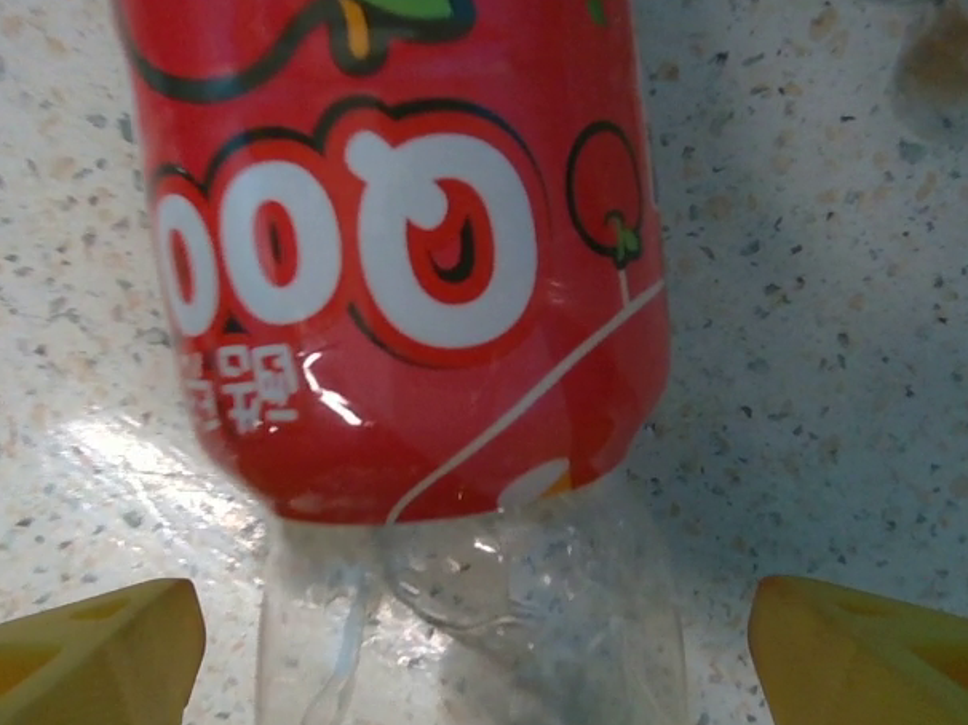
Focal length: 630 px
My camera shows the red-labelled bottle at [398, 261]; should I move up or down in this frame to point straight at it?
The answer is up.
how far left-right is the red-labelled bottle at [398, 261] relative to the hand
(in metres)
Approximately 0.007 m to the left.
